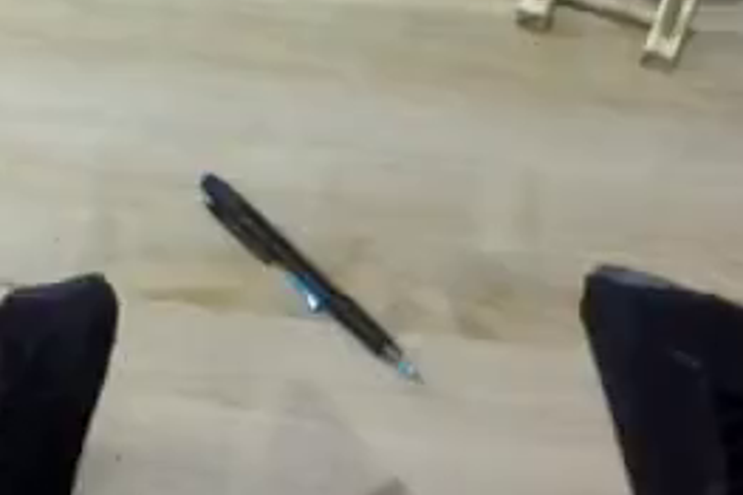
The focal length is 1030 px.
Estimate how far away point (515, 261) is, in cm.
48.9
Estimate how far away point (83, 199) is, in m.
0.523
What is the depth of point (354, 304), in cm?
47.8
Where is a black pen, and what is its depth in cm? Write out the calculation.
Pixel: (238, 219)
Edges: (201, 184), (413, 380)
Span in the image = √((413 − 201)² + (380 − 184)²) = 289 px
Real span ≈ 14.1 cm
Depth = focal length × real span / span in the image = 1030 × 14.1 / 289 = 50.3 cm
